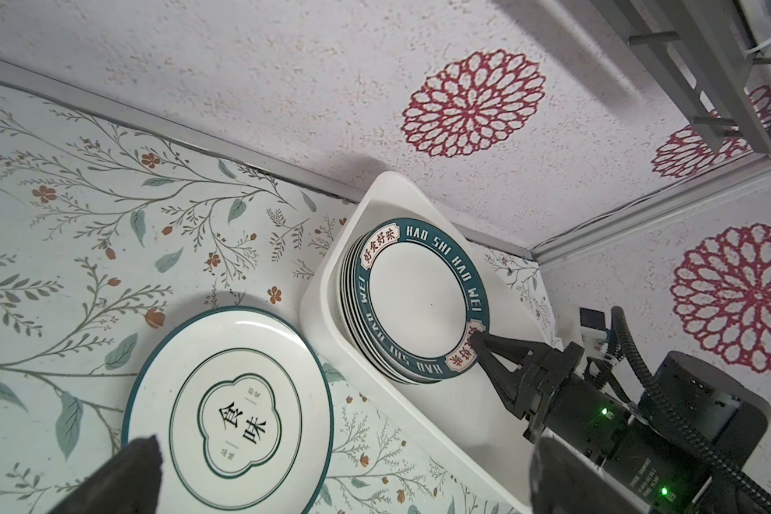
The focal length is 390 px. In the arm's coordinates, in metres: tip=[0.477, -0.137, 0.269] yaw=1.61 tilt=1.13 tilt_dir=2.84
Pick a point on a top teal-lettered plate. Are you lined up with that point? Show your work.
Top teal-lettered plate: pixel (422, 295)
Going straight down, the gripper lands at: (135, 479)
Gap right in the picture ≈ 0.260 m
Gap up in the picture ≈ 0.181 m
Picture right, in the arm's axes = (cos(yaw), sin(yaw)) = (cos(1.61), sin(1.61)) = (-0.039, 0.999)
Picture up, in the arm's axes = (-sin(yaw), cos(yaw)) = (-0.999, -0.039)
Move = gap right × picture right + gap up × picture up = 0.260 × (-0.039, 0.999) + 0.181 × (-0.999, -0.039) = (-0.191, 0.253) m
New position = tip + move = (0.477, -0.137) + (-0.191, 0.253) = (0.286, 0.116) m
Distance to move = √((-0.191)² + 0.253²) = 0.317 m
Lined up (within 0.02 m)? 0.317 ≥ 0.02, so no
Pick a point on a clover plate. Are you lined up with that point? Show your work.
Clover plate: pixel (229, 429)
Going straight down, the gripper lands at: (135, 479)
Gap right in the picture ≈ 0.062 m
Gap up in the picture ≈ 0.035 m
Picture right, in the arm's axes = (cos(yaw), sin(yaw)) = (cos(1.61), sin(1.61)) = (-0.039, 0.999)
Picture up, in the arm's axes = (-sin(yaw), cos(yaw)) = (-0.999, -0.039)
Move = gap right × picture right + gap up × picture up = 0.062 × (-0.039, 0.999) + 0.035 × (-0.999, -0.039) = (-0.037, 0.061) m
New position = tip + move = (0.477, -0.137) + (-0.037, 0.061) = (0.440, -0.076) m
Distance to move = √((-0.037)² + 0.061²) = 0.071 m
Lined up (within 0.02 m)? 0.071 ≥ 0.02, so no
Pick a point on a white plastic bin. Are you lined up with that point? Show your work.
White plastic bin: pixel (320, 284)
Going straight down, the gripper lands at: (135, 479)
Gap right in the picture ≈ 0.107 m
Gap up in the picture ≈ 0.148 m
Picture right, in the arm's axes = (cos(yaw), sin(yaw)) = (cos(1.61), sin(1.61)) = (-0.039, 0.999)
Picture up, in the arm's axes = (-sin(yaw), cos(yaw)) = (-0.999, -0.039)
Move = gap right × picture right + gap up × picture up = 0.107 × (-0.039, 0.999) + 0.148 × (-0.999, -0.039) = (-0.152, 0.101) m
New position = tip + move = (0.477, -0.137) + (-0.152, 0.101) = (0.325, -0.036) m
Distance to move = √((-0.152)² + 0.101²) = 0.182 m
Lined up (within 0.02 m)? 0.182 ≥ 0.02, so no
